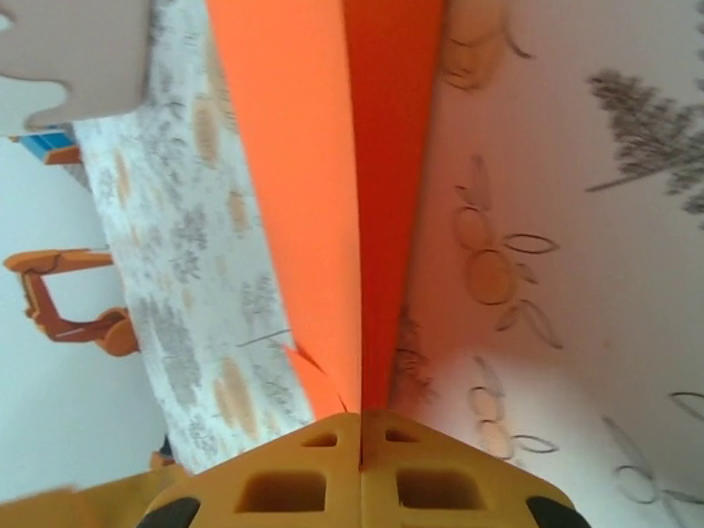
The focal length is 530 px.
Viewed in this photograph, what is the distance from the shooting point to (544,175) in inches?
3.32

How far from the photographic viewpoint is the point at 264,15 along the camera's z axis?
5.28 inches

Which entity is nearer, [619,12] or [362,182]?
[619,12]

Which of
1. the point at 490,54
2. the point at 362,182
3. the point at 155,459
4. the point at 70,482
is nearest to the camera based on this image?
the point at 490,54

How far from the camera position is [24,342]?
619 mm

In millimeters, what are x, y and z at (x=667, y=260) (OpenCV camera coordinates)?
(43, 0, 71)

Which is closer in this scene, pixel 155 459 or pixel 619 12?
pixel 619 12

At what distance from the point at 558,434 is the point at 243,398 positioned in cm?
20.7

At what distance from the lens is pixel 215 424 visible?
1.174ft

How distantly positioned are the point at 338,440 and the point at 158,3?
21.9 centimetres

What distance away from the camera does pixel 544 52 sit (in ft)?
0.256

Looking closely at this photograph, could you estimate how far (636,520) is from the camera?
87mm

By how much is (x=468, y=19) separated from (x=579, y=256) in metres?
0.044

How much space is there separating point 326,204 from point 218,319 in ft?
0.561

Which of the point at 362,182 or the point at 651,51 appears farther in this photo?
the point at 362,182

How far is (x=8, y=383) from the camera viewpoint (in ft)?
1.983

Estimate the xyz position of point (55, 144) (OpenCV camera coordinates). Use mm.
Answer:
(-381, -154, 671)

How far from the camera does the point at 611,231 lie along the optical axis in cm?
7.7

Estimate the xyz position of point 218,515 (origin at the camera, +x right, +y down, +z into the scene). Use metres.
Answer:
(-0.016, 0.029, 0.062)

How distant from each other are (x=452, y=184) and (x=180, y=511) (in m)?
0.072

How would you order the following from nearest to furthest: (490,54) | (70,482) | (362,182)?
1. (490,54)
2. (362,182)
3. (70,482)

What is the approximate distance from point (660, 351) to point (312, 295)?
0.308 feet

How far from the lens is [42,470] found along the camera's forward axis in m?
0.603
